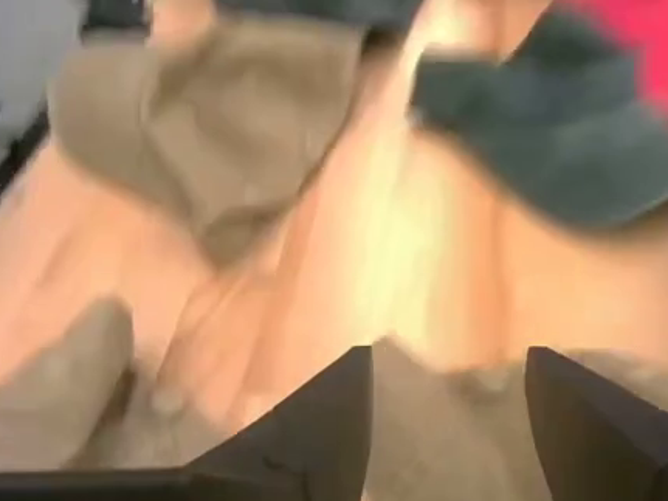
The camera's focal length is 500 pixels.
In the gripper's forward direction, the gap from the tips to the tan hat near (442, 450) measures 95 millimeters.
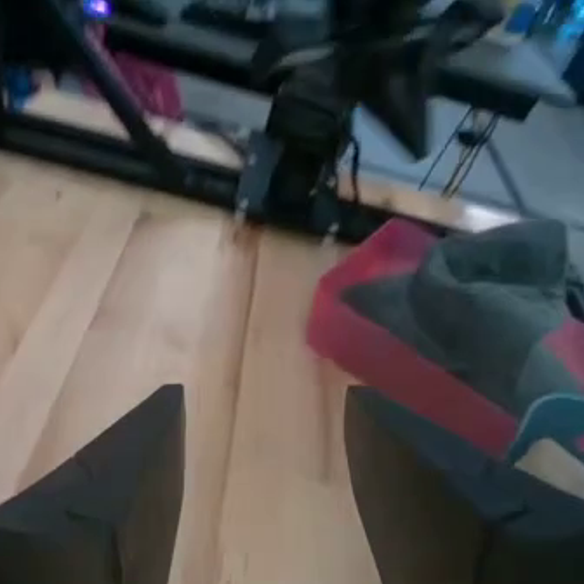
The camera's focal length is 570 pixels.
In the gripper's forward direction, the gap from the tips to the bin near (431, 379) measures 319 millimeters.
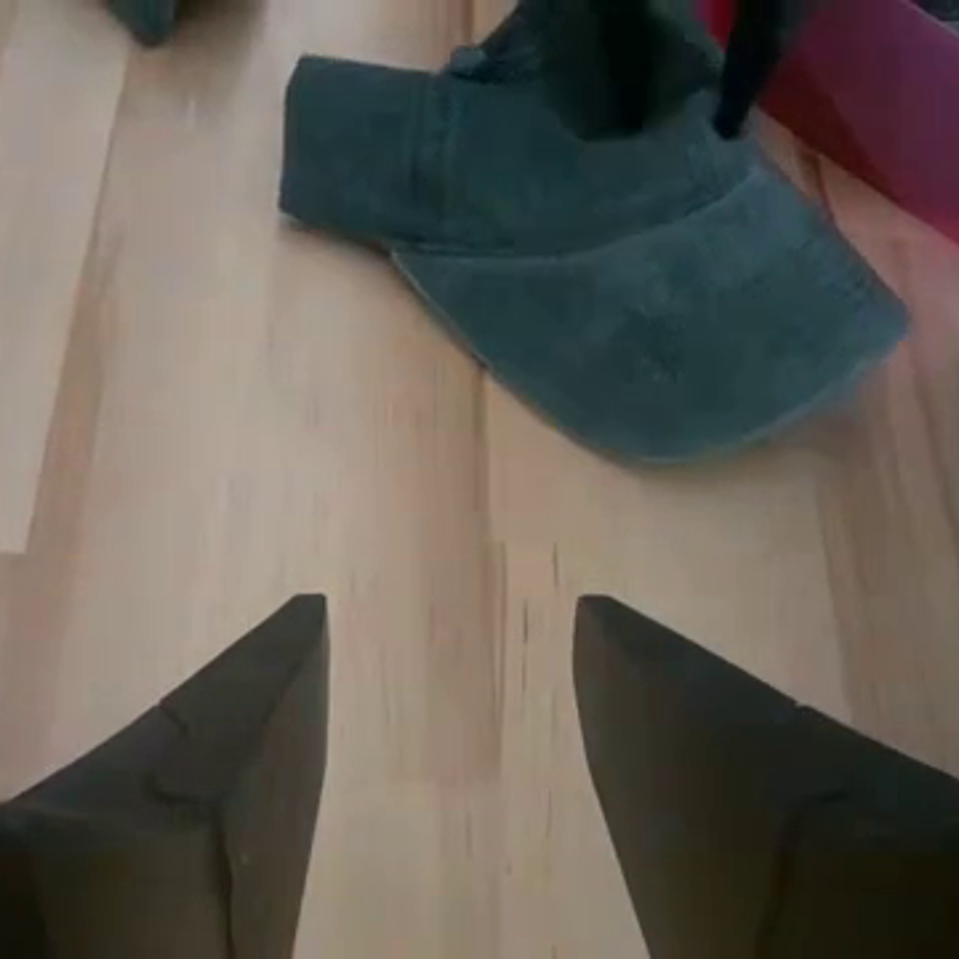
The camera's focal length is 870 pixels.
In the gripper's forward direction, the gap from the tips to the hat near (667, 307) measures 181 millimeters.
